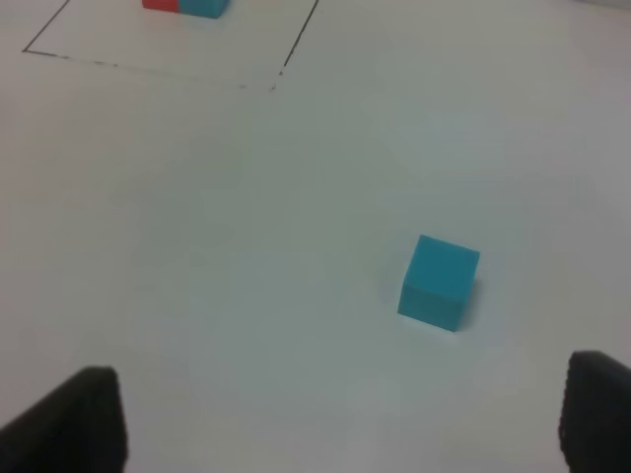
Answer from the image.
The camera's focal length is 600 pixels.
Which lies at the greater depth: the blue cube at column 438, row 280 or the surface at column 18, row 180? Reply in plain English. Answer: That's the surface at column 18, row 180.
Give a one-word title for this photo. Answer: Blocks
Which one is less deep in the scene, the surface at column 416, row 459 or the surface at column 546, row 185? Reply in plain English. Answer: the surface at column 416, row 459
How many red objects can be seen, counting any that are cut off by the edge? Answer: There is one red object, partly cut off at the top edge.
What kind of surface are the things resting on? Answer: They are resting on a smooth, pale surface with a few thin dark lines on it.
